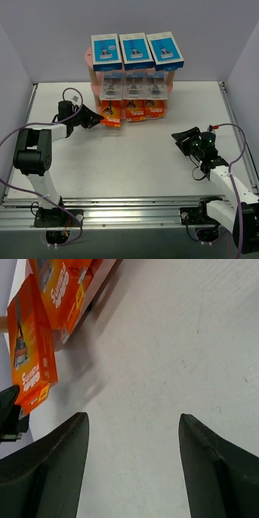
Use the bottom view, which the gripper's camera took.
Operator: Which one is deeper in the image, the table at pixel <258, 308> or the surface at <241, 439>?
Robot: surface at <241, 439>
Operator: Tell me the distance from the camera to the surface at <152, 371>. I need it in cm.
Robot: 31.6
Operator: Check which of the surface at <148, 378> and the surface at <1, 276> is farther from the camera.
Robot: surface at <1, 276>
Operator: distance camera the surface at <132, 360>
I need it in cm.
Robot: 34.7
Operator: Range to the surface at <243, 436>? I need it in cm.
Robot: 23.3
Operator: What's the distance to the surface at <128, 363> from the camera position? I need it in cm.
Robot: 35.5
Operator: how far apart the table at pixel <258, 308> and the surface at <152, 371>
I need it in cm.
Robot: 13.8
